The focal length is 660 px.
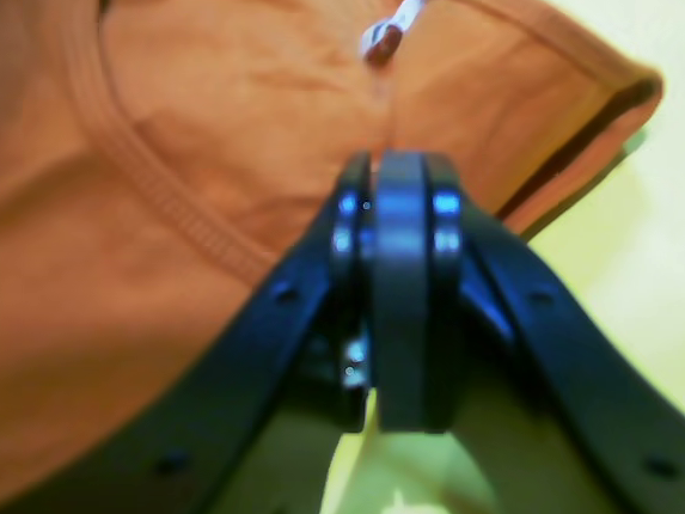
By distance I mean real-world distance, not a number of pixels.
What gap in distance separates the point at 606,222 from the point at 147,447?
16.9 centimetres

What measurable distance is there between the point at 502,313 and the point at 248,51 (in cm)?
15.3

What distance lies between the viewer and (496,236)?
0.311 feet

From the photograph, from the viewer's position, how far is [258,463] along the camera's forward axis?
6.6 cm

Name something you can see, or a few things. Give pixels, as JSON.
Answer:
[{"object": "small white tag", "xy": [383, 37]}]

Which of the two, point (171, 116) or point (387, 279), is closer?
point (387, 279)

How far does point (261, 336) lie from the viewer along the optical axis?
78mm

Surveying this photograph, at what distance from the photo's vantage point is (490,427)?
0.289ft

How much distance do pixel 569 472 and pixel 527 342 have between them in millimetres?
16

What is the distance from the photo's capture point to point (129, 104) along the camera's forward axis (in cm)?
20.4

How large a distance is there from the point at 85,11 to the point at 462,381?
0.187 m

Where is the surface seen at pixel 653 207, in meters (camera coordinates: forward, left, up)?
(0.196, -0.098, 0.015)

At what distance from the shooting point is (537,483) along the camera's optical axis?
0.240 ft

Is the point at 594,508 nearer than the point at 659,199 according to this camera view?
Yes

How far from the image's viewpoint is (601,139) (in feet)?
0.573

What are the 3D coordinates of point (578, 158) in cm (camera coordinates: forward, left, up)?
(17.6, -6.6, 2.7)

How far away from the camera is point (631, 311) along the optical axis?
7.32 inches

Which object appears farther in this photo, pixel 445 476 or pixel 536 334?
pixel 445 476
